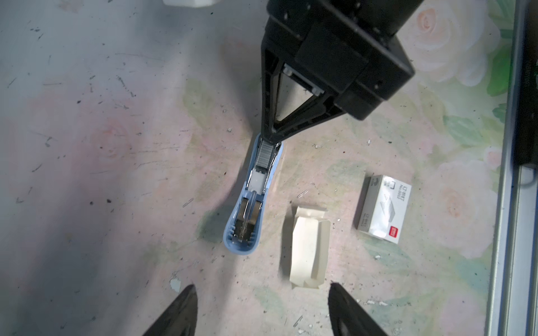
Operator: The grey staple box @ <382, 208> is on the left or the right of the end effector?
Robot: Right
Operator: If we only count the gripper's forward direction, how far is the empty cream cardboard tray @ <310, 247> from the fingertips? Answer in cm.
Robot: ~7.6 cm
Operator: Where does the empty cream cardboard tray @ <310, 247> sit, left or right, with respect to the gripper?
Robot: Right
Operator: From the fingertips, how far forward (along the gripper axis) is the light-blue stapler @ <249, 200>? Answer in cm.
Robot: ~8.6 cm
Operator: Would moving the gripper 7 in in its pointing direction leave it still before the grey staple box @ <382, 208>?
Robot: No
